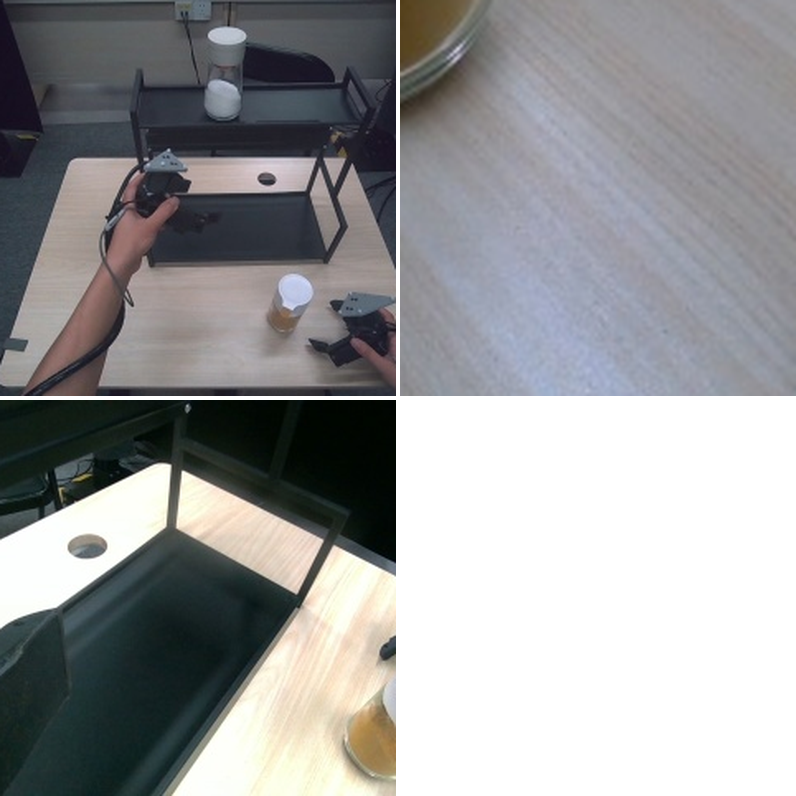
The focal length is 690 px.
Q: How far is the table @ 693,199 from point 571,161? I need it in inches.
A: 1.1 inches
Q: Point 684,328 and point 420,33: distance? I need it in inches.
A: 3.2 inches
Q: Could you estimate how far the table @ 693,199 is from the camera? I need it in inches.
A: 5.9 inches
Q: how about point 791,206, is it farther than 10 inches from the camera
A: No
